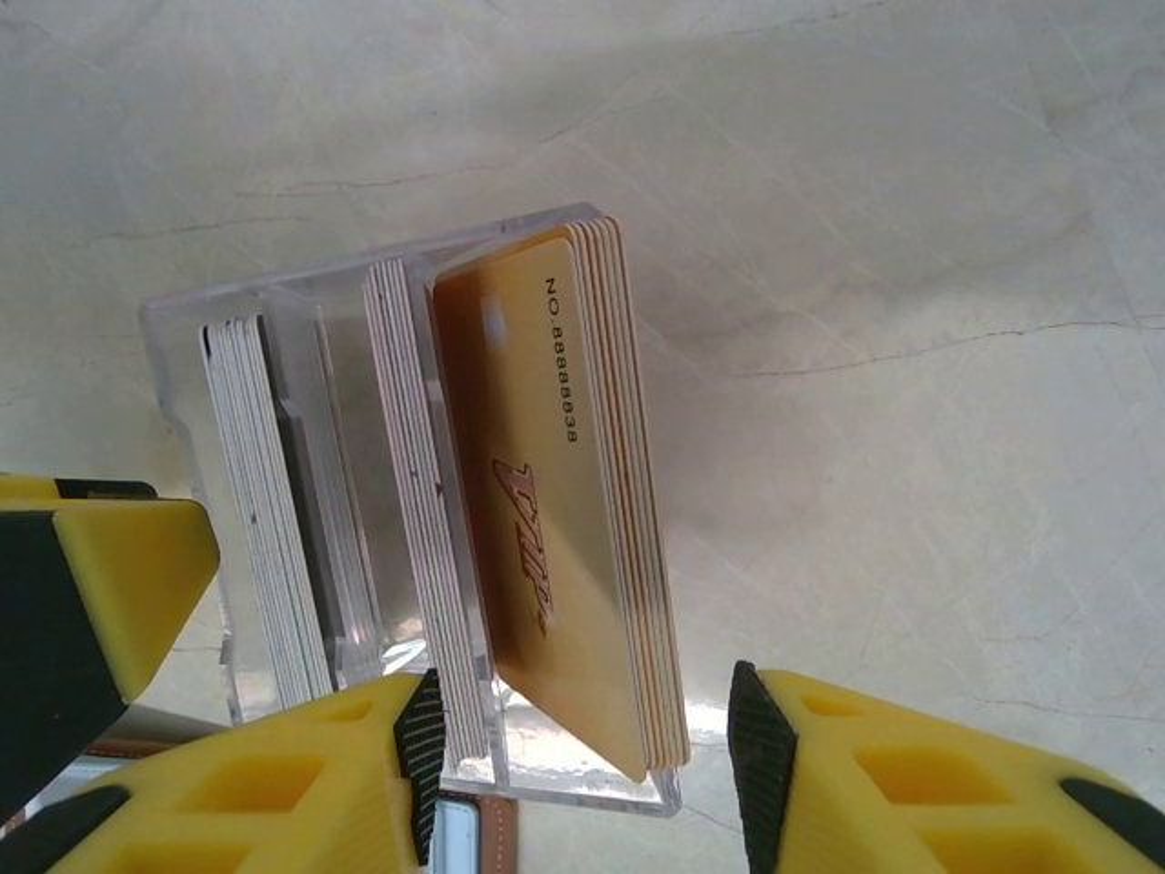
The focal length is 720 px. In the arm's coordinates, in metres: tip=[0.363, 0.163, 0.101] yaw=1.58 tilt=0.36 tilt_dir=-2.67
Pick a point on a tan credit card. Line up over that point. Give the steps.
Tan credit card: pixel (506, 308)
Going straight down, the gripper lands at: (604, 650)
Error right in the image ≈ -0.017 m
Error up in the image ≈ 0.053 m
Image right, in the arm's axes = (cos(yaw), sin(yaw)) = (cos(1.58), sin(1.58)) = (-0.009, 1.000)
Image up, in the arm's axes = (-sin(yaw), cos(yaw)) = (-1.000, -0.009)
Move = error right × image right + error up × image up = -0.017 × (-0.009, 1.000) + 0.053 × (-1.000, -0.009) = (-0.053, -0.017) m
New position = tip + move = (0.363, 0.163) + (-0.053, -0.017) = (0.310, 0.146) m
Distance to move = √((-0.053)² + (-0.017)²) = 0.056 m
Lined up before the move (within 0.02 m)? 0.056 ≥ 0.02, so no
